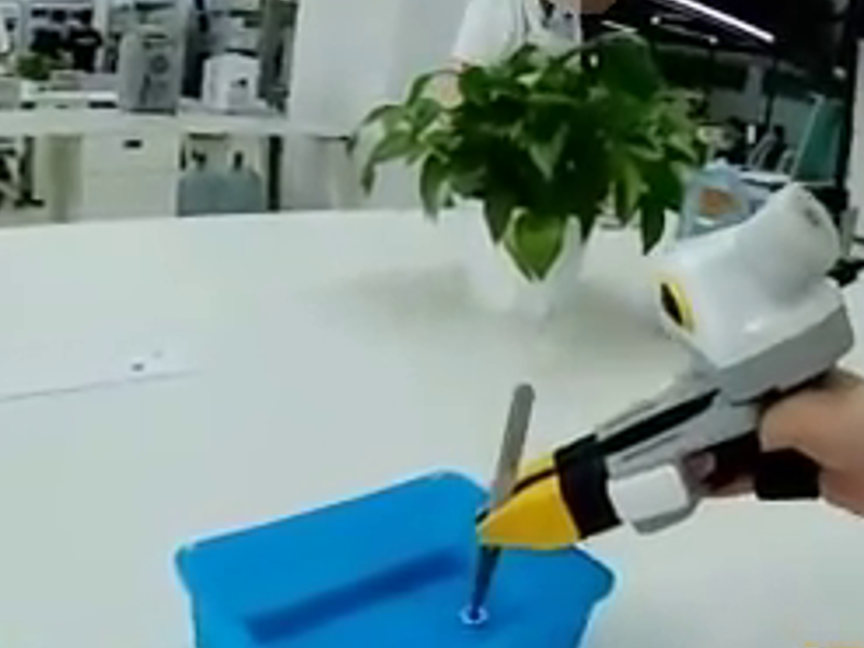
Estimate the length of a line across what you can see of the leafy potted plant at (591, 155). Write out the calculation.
Physical size ≈ 32.9 cm
Endpoints: (422, 196), (698, 130)
Apparent size = sqrt((698 - 422)^2 + (196 - 130)^2) = 284 px
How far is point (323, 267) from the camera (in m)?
0.961
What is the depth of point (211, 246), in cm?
100.5
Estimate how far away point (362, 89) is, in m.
3.113
